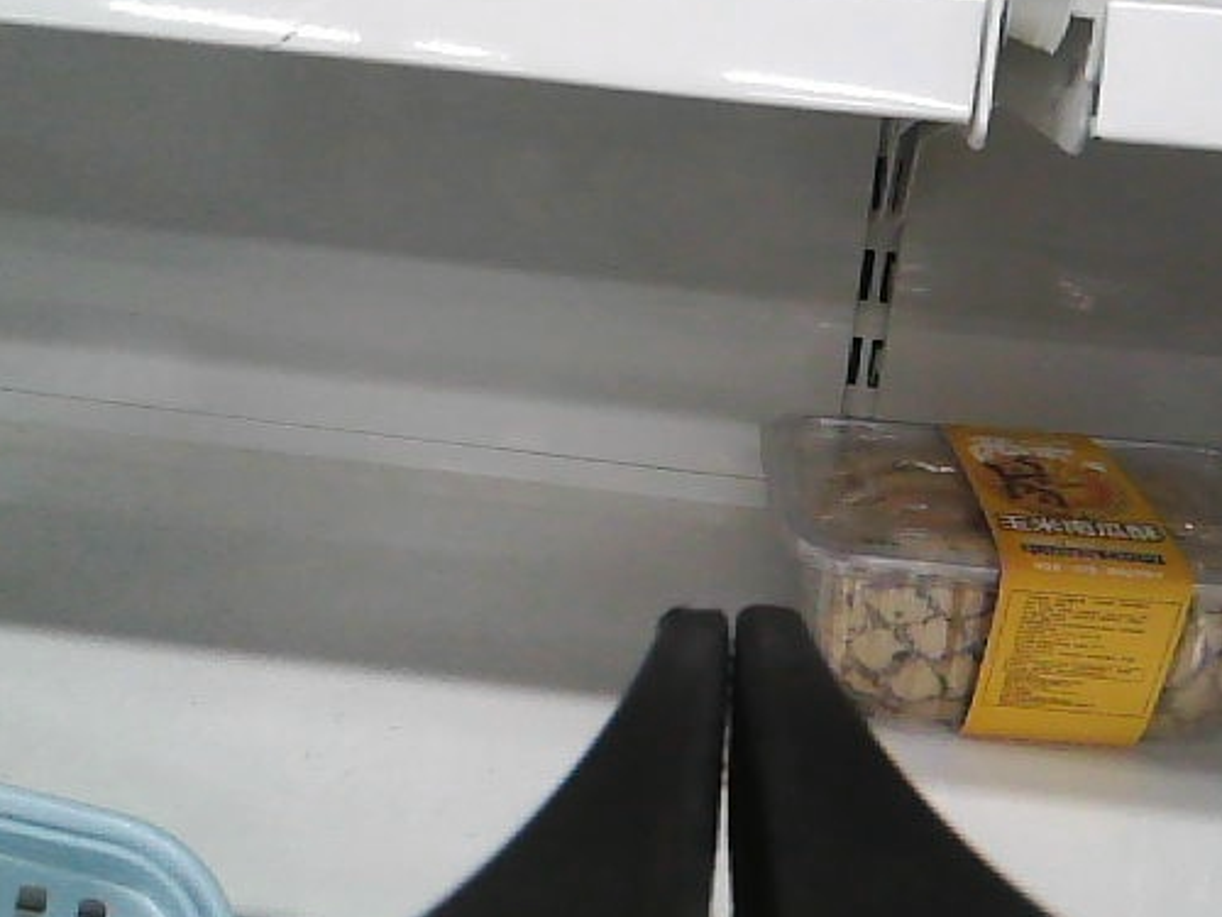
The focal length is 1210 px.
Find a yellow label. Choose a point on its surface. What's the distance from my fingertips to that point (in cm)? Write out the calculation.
Where the fingertips would meet: at (730, 694), depth ≈ 12.0 cm
Yellow label: at (1096, 578), depth ≈ 45.4 cm
Ahead = object depth − fingertip depth = 45.4 − 12.0 = 33.4 cm
Right of the fingertips ≈ 13.7 cm
Down from the fingertips ≈ 4.0 cm
Total distance = √(ahead² + right² + down²) = √(33.4² + 13.7² + 4.0²) = 36.3 cm
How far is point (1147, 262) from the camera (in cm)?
62.7
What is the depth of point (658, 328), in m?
0.667
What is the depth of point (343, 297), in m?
0.678
